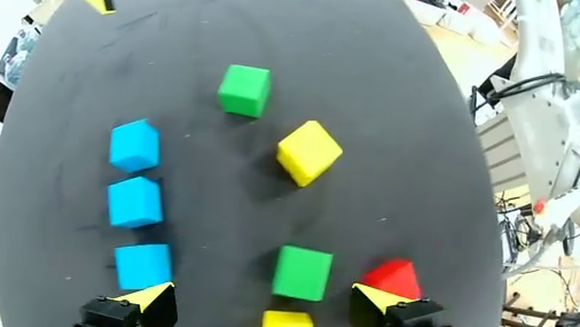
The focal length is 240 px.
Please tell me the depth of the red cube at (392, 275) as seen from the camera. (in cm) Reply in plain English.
The camera's distance to the red cube at (392, 275) comes out to 13.7 centimeters.
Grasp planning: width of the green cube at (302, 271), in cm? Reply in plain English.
A grasp on the green cube at (302, 271) requires a jaw opening of about 3.3 centimeters.
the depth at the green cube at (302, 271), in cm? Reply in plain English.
The camera is separated from the green cube at (302, 271) by 14.1 centimeters.
